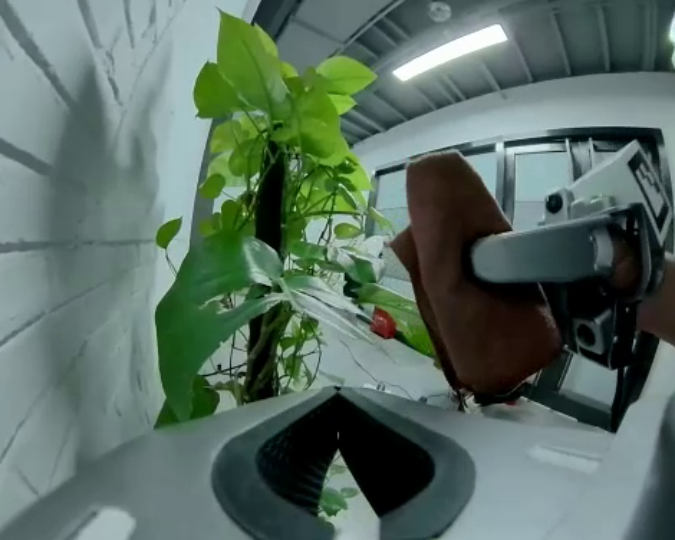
[request] From the camera, how far is the cloth at pixel (467, 299)?
[reply] 10.6 cm
[request] Are the camera and the surface at (516, 206) separated by more than 80 cm? Yes or no?
[reply] yes
[request] Distance between the surface at (527, 355) and the cloth at pixel (467, 299) please
[reply] 5.3 cm
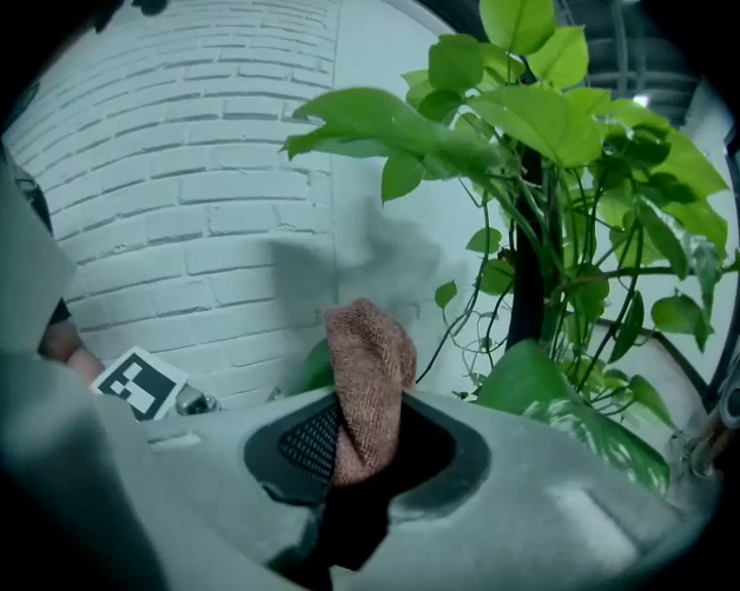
[request] From the camera, how far is the cloth at pixel (367, 383)?
[reply] 7.8 cm
[request] Are the camera and the surface at (261, 352) separated by more than 20 cm? Yes or no?
[reply] yes
[request] Distance between the surface at (339, 340) and the cloth at pixel (367, 383) please
[reply] 3.1 cm
